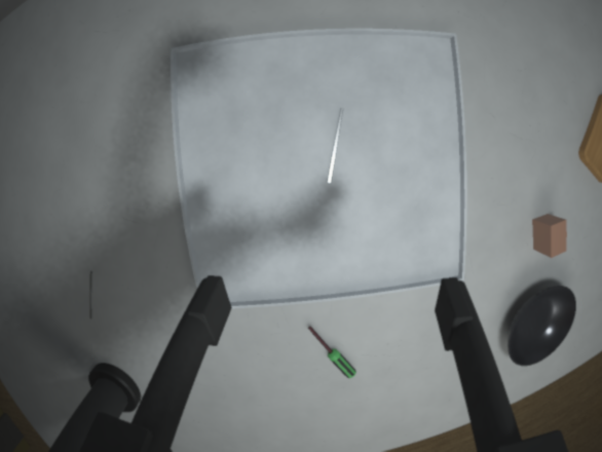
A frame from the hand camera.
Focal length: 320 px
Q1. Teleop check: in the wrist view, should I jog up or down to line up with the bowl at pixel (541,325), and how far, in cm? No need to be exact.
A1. Around 26 centimeters down, I think.

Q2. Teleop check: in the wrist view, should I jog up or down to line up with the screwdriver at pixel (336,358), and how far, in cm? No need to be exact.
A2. Around 23 centimeters down, I think.

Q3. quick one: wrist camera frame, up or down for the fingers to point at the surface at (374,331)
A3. Down, in its own frame.

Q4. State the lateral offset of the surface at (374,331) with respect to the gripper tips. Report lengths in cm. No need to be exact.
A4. Probably 4 centimeters right.

